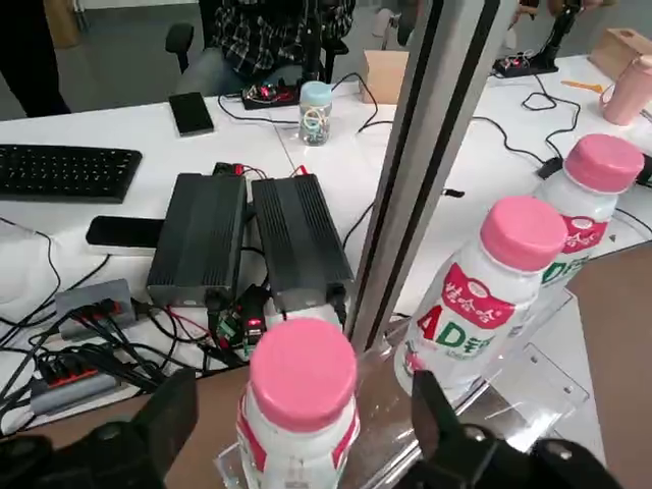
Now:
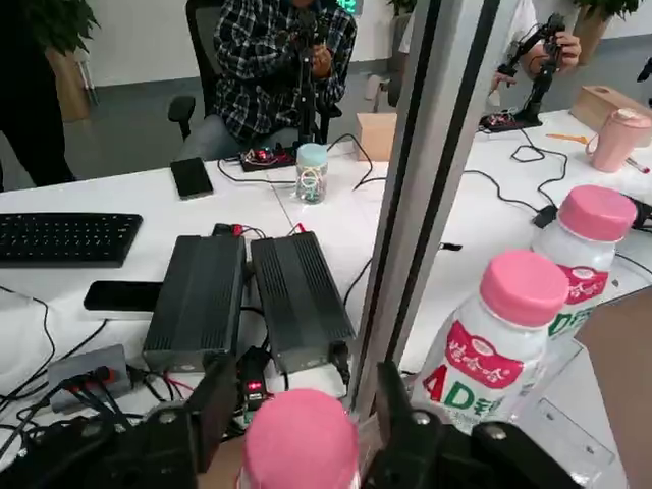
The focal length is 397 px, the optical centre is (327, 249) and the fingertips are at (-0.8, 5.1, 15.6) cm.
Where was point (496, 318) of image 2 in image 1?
[494, 262]
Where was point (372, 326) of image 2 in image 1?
[370, 270]
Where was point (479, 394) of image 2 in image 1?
[470, 334]
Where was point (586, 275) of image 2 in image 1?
[585, 225]
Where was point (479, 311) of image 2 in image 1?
[478, 254]
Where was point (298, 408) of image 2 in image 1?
[301, 338]
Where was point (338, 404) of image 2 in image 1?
[339, 335]
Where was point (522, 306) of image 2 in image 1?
[519, 251]
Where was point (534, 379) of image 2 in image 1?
[524, 322]
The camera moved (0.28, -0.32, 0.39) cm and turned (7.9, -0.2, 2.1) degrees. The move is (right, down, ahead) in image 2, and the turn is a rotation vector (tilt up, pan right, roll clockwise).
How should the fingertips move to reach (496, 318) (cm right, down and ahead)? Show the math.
In image 1: (494, 262)
Lens distortion: small
Without the rotation = (494, 262) rotated by (-7.9, 0.2, -2.1) degrees = (499, 311)
Parallax in y = 311 - 318 = -7 px, too small to triangulate
Estimated depth ~ 20.2 cm
Right of the camera = (x - centre x) * depth / focal length = (496 - 327) * 20.2 / 397 = 8.6 cm
Down from the camera = (y - centre y) * depth / focal length = (318 - 249) * 20.2 / 397 = 3.5 cm
Offset = (right, down, depth) - fingertips = (8.6, 3.5, 20.2) - (-0.8, 5.1, 15.6) = (9.4, -1.6, 4.6) cm
Between the fingers? no
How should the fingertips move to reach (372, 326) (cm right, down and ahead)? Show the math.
In image 1: (370, 270)
Lens distortion: small
Without the rotation = (370, 270) rotated by (-7.9, 0.2, -2.1) degrees = (374, 324)
Parallax in x = 374 - 372 = 2 px, too small to triangulate
Estimated depth ~ 40.3 cm
Right of the camera = (x - centre x) * depth / focal length = (372 - 327) * 40.3 / 397 = 4.6 cm
Down from the camera = (y - centre y) * depth / focal length = (326 - 249) * 40.3 / 397 = 7.8 cm
Offset = (right, down, depth) - fingertips = (4.6, 7.8, 40.3) - (-0.8, 5.1, 15.6) = (5.4, 2.7, 24.7) cm
Between the fingers? no
